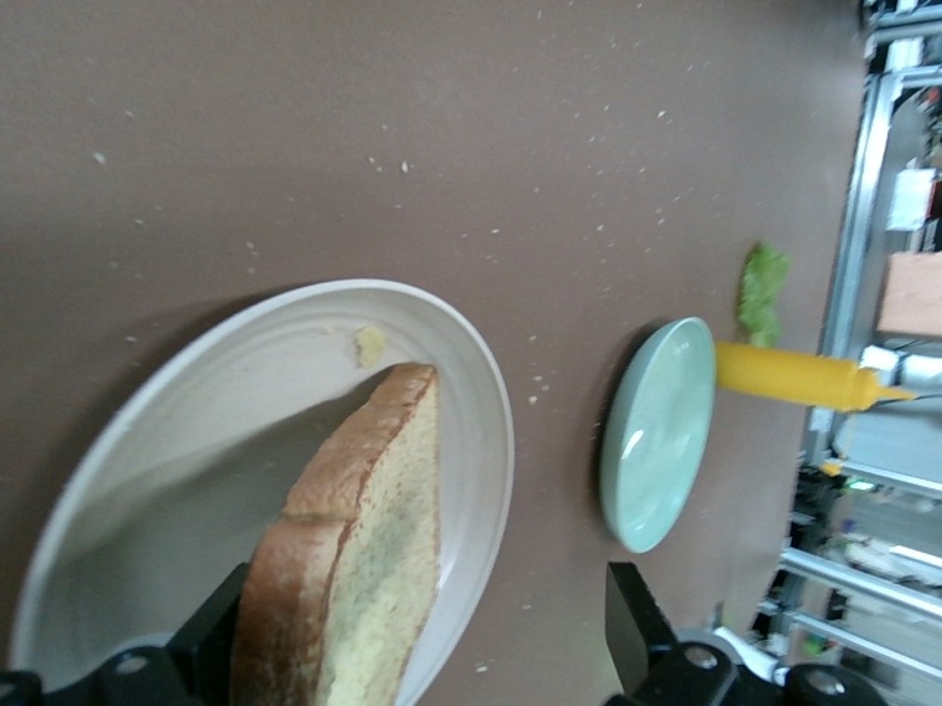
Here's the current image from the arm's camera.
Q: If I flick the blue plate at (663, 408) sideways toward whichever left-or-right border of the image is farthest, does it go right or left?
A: left
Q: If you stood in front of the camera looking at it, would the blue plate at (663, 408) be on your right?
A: no
